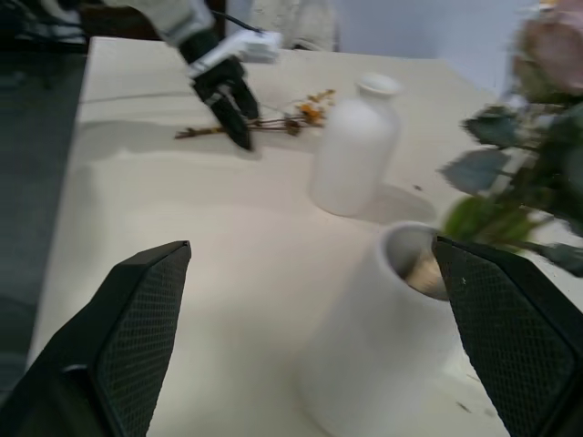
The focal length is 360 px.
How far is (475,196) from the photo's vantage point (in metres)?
0.16

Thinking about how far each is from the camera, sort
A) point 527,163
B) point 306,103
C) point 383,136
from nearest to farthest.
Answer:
point 527,163
point 383,136
point 306,103

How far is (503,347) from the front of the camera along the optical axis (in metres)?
0.07

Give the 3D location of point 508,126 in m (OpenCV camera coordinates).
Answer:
(0.095, -0.039, 0.153)

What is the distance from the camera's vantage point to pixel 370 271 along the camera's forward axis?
0.602 ft

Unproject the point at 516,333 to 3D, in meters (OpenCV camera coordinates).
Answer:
(0.043, 0.022, 0.067)

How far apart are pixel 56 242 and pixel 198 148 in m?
0.19

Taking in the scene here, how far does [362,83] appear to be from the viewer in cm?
33.0

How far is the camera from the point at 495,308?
74 mm

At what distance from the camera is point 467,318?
0.08 meters

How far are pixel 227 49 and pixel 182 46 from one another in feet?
0.16

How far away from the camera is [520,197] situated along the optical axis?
6.09 inches

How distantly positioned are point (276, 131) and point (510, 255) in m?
0.43

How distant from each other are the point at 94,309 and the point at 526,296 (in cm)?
7.8

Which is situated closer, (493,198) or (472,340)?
(472,340)

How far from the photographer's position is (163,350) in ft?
0.26

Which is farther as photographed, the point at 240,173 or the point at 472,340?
the point at 240,173

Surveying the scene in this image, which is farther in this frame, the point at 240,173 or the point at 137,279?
the point at 240,173

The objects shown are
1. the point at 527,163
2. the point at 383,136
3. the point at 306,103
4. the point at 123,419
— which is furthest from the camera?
the point at 306,103

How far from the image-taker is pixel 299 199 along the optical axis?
404 mm

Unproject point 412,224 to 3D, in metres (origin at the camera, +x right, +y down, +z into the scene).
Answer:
(0.069, 0.004, 0.196)

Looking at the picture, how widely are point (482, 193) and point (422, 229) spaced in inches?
1.66

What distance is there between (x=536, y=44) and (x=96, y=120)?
459 millimetres
